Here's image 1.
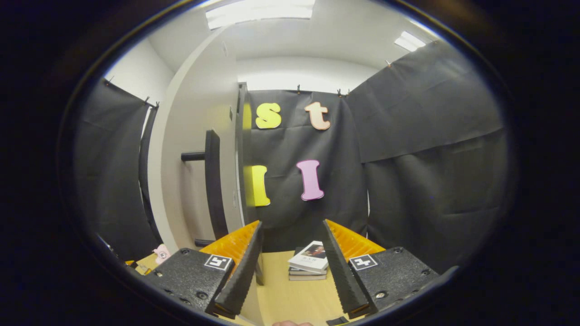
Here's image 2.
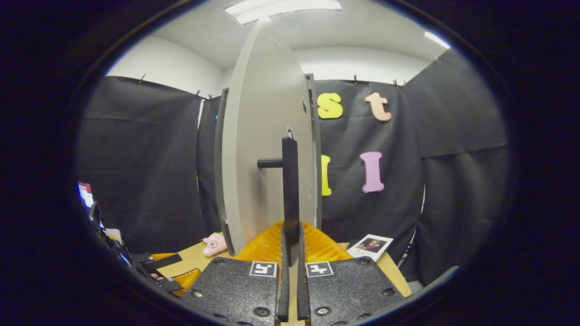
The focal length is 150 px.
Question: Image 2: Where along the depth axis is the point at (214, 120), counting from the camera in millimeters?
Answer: 492 mm.

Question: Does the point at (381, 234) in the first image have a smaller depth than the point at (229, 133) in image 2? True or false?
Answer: False.

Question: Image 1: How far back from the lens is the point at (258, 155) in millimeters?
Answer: 847 mm.

